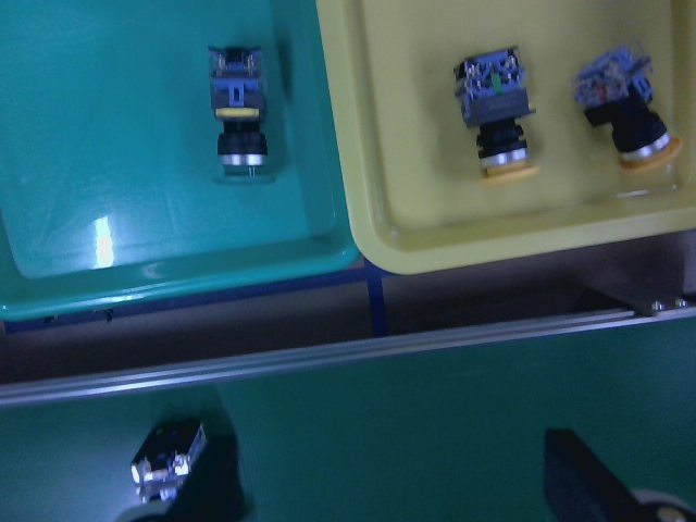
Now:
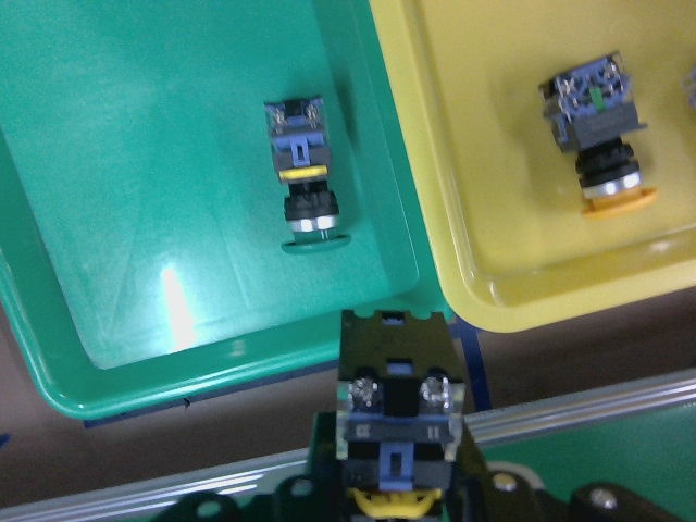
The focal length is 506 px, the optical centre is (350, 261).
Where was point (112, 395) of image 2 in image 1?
[37, 301]
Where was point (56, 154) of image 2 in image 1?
[6, 70]
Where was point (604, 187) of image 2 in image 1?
[496, 158]
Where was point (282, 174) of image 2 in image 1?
[218, 111]
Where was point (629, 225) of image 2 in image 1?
[517, 198]
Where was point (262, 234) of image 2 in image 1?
[196, 168]
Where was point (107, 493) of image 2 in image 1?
[23, 388]
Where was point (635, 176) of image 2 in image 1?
[523, 152]
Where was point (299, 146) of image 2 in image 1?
[236, 89]
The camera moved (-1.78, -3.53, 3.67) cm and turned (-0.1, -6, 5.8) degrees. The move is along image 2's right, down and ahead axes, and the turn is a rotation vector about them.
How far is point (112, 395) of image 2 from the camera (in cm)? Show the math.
Same point in image 1: (37, 301)
Lens distortion: small
Corrected for the turn = (37, 301) rotated by (0.1, 6, -5.8) degrees = (111, 325)
Disparity in y = 325 - 395 = -70 px
Pixels from centre = 325 - 261 = 64 px
Depth = (focal length × move down - pixels from centre × move ahead) / disparity = (506 × (-3.53) - 64 × 3.67) / (-70) = (-1786.18 - 234.88) / (-70) = -2021.06 / (-70) = 28.9 cm
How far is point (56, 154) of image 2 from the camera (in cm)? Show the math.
Same point in image 1: (6, 70)
Lens distortion: small
Corrected for the turn = (6, 70) rotated by (0.1, 6, -5.8) degrees = (62, 112)
Disparity in y = 112 - 154 = -42 px
Pixels from centre = 112 - 261 = -149 px
Depth = (focal length × move down - pixels from centre × move ahead) / disparity = (506 × (-3.53) - (-149) × 3.67) / (-42) = (-1786.18 - (-546.83)) / (-42) = -1239.35 / (-42) = 29.5 cm
